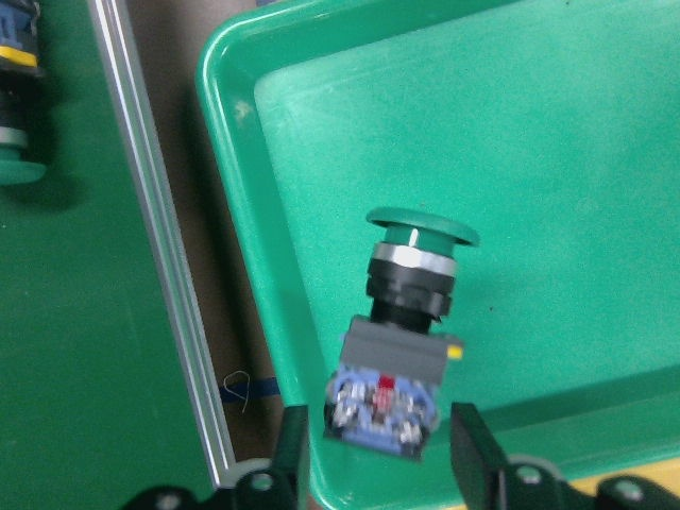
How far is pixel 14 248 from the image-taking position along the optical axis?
0.193 m

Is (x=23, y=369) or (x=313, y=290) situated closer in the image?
(x=23, y=369)

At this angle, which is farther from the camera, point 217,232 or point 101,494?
point 217,232

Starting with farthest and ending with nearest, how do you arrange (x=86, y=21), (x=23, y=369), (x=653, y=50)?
(x=653, y=50) > (x=23, y=369) > (x=86, y=21)

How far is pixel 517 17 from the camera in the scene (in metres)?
0.232

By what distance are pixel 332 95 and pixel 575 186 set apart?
12.8cm

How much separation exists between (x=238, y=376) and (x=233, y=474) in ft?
0.195

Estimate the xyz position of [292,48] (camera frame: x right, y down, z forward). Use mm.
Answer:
(-23, -97, 232)

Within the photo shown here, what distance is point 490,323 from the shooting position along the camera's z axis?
25.5 centimetres

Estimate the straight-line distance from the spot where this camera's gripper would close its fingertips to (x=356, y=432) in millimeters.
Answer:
10

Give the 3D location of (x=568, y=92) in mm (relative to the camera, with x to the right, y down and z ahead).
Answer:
(109, -78, 236)

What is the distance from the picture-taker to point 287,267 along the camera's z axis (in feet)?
0.812

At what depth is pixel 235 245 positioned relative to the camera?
0.852 ft

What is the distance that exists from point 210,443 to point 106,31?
16.6 cm

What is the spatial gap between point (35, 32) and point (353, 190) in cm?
14.5

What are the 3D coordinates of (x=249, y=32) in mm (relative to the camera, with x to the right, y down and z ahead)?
(-41, -99, 220)

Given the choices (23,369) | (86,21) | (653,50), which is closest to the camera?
(86,21)

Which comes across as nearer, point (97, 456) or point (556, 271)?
point (97, 456)

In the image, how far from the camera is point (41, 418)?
0.668 ft

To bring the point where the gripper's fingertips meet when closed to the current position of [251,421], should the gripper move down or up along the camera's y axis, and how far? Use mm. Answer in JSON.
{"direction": "down", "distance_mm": 35}

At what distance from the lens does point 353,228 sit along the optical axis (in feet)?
0.823

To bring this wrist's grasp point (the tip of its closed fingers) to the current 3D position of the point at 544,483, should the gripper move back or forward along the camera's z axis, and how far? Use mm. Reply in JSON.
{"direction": "back", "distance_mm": 53}

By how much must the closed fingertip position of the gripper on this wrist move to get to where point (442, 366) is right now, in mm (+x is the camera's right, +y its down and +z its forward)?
(22, -20, 6)

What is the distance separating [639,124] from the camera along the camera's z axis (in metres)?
0.237

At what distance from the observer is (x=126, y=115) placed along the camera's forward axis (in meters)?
0.184

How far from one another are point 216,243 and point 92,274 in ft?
0.246

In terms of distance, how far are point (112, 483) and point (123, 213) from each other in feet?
0.376
